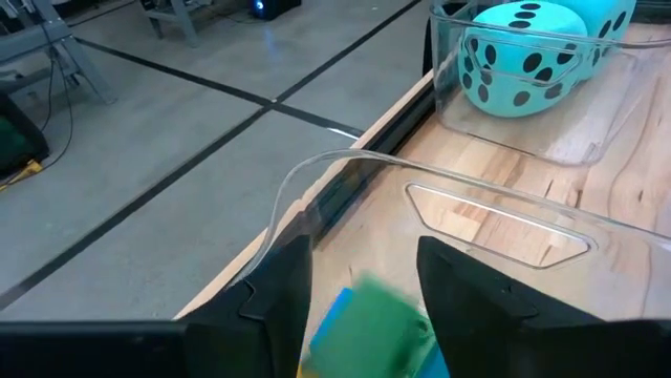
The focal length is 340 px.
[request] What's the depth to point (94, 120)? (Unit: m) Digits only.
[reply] 2.34
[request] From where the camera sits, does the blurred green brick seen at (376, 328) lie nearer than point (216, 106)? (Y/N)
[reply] Y
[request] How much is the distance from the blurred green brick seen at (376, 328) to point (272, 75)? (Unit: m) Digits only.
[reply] 2.52
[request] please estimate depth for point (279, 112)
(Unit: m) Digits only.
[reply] 2.08
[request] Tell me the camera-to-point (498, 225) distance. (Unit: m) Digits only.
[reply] 0.25
